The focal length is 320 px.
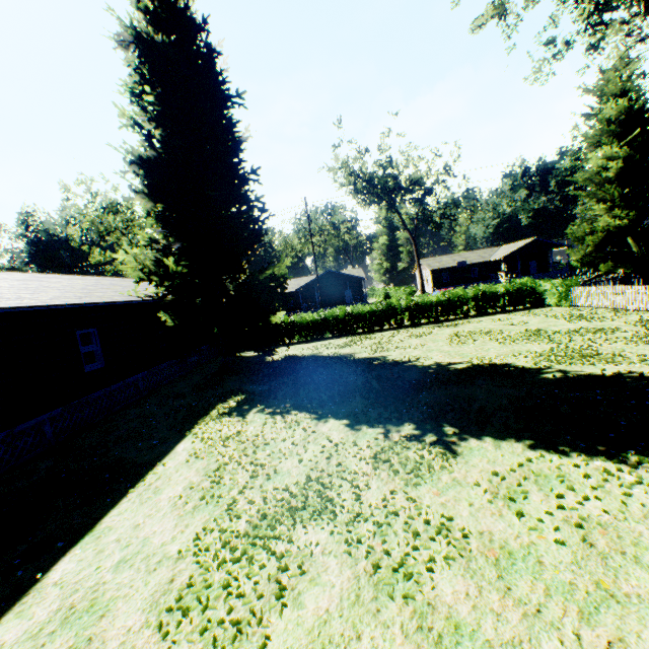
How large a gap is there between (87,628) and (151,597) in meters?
0.71

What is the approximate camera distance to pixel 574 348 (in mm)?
12391

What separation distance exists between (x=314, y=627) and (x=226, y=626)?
3.43 ft

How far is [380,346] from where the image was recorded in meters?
18.5

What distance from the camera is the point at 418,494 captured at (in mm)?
5488

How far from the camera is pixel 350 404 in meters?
10.2

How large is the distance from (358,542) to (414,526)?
837 mm

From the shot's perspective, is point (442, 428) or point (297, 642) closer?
point (297, 642)

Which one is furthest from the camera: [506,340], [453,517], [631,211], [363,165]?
[363,165]

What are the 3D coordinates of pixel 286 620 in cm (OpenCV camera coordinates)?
(-43, 338, 371)

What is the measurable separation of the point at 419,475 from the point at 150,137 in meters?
17.2

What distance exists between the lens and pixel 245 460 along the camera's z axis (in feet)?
25.0

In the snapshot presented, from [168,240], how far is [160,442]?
12.0 meters

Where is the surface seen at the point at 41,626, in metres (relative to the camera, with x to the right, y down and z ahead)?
(-3.60, 3.83, 4.12)

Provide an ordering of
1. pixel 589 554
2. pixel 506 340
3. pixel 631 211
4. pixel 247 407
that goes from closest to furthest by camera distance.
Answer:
pixel 589 554 < pixel 247 407 < pixel 506 340 < pixel 631 211

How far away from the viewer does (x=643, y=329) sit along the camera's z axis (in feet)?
44.5

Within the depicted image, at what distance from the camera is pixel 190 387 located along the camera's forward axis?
52.0 ft

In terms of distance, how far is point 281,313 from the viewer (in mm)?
21188

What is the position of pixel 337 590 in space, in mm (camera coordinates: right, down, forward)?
(155, 3256, 3969)

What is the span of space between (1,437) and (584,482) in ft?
44.9

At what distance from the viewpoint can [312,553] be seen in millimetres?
4582

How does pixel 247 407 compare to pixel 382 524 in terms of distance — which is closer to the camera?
pixel 382 524

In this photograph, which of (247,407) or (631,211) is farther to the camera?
(631,211)
